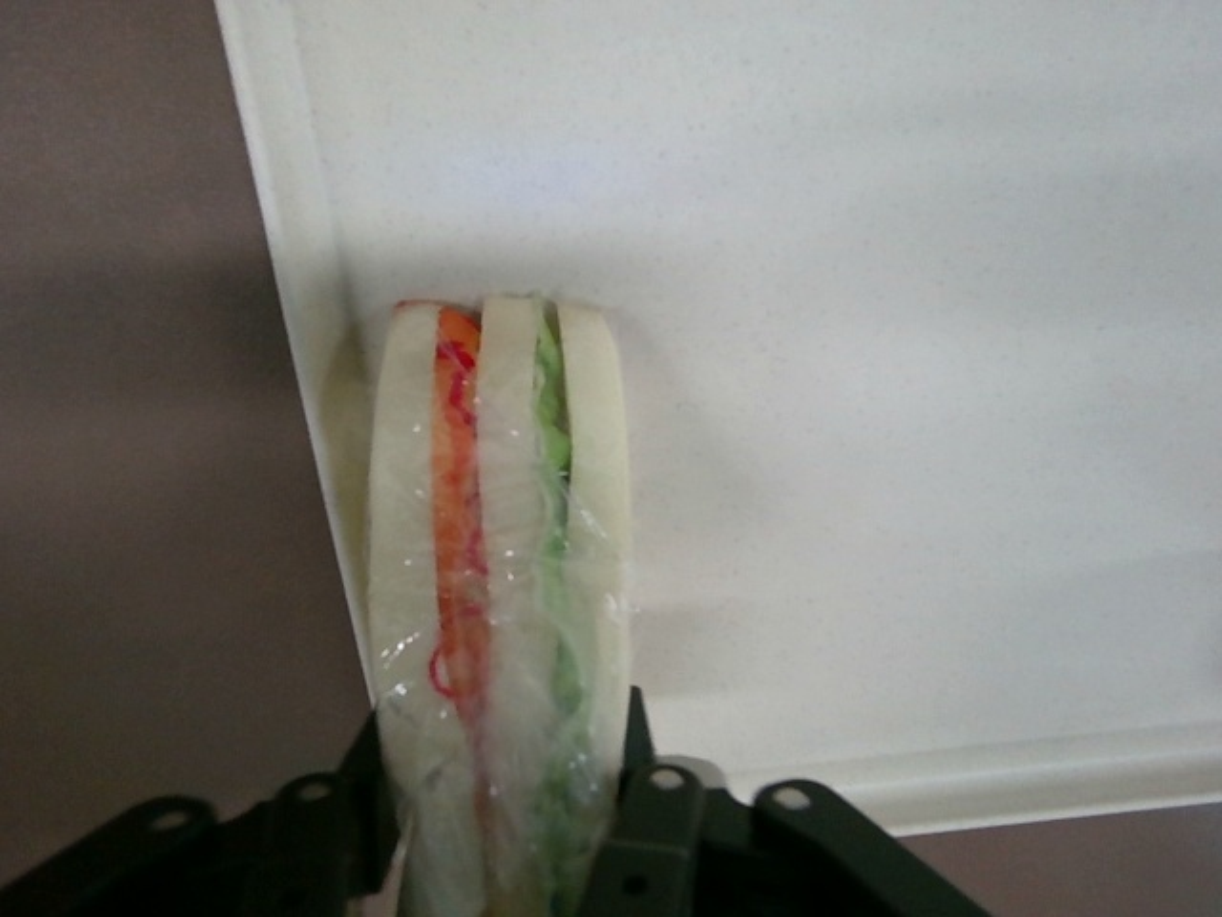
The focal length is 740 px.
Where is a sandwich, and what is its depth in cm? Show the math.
Position in the image: (499, 469)
Edges: (369, 606), (625, 606)
Span in pixels = 625 - 369 = 256 px
Real span: about 4.3 cm
Distance from the camera = focal length * real span / span in pixels = 740 * 4.3 / 256 = 12.4 cm
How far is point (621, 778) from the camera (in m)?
0.120
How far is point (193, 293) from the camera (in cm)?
16.7
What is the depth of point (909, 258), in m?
0.172
